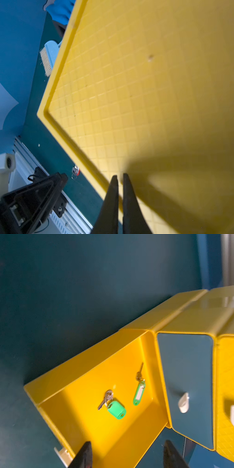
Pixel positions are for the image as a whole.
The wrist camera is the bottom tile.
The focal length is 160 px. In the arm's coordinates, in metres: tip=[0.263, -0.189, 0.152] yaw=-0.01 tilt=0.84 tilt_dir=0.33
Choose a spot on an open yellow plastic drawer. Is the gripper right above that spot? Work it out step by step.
Open yellow plastic drawer: at (82, 372)
Where the gripper would land: (45, 377)
Error right in the picture ~ 0.016 m
Error up in the picture ~ 0.016 m
Picture right, in the arm's axes = (cos(yaw), sin(yaw)) = (cos(-0.01), sin(-0.01)) = (1.000, -0.010)
Picture up, in the arm's axes = (-sin(yaw), cos(yaw)) = (0.010, 1.000)
Move = error right * picture right + error up * picture up = 0.016 * (1.000, -0.010) + 0.016 * (0.010, 1.000) = (0.016, 0.016) m
Goal = tip + move = (0.263, -0.189) + (0.016, 0.016) = (0.279, -0.173) m
Distance to move = sqrt(0.016**2 + 0.016**2) = 0.023 m
Lined up (within 0.02 m)? 0.023 >= 0.02, so no
